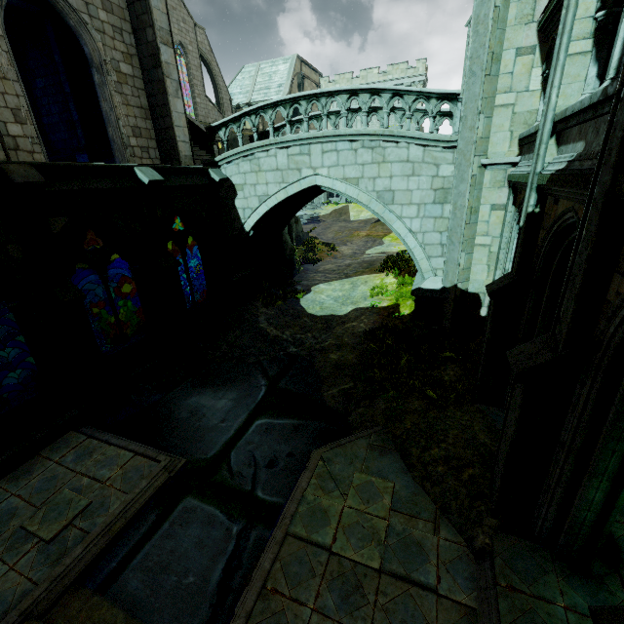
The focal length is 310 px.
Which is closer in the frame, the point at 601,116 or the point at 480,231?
the point at 601,116

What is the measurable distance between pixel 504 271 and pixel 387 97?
6.29 metres

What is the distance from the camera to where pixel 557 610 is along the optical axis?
405 cm

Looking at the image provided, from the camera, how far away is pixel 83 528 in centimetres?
557

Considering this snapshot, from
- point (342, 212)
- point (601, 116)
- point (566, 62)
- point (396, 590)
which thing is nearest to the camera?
point (601, 116)

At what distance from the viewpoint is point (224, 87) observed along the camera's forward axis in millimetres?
38312

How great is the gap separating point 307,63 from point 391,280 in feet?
160

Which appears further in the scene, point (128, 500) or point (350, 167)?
point (350, 167)

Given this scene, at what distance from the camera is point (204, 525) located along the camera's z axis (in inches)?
229

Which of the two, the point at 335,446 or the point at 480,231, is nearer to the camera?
the point at 335,446

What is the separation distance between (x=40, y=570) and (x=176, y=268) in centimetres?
774

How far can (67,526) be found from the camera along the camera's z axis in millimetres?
5629

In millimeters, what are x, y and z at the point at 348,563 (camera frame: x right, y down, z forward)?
(572, 3926, 4879)

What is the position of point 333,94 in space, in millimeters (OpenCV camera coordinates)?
(698, -6930, 9922)

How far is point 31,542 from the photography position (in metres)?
5.39

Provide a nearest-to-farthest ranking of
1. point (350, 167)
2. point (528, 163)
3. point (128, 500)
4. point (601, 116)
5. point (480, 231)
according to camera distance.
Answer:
point (601, 116) < point (128, 500) < point (528, 163) < point (480, 231) < point (350, 167)

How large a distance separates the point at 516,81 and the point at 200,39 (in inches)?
1548

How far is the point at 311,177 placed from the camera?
433 inches

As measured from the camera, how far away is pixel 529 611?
4.06 metres

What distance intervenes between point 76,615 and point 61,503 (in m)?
2.09

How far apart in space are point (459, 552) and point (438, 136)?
9879mm

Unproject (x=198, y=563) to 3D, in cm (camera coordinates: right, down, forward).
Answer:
(-191, 422, 524)

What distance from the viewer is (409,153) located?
962 cm
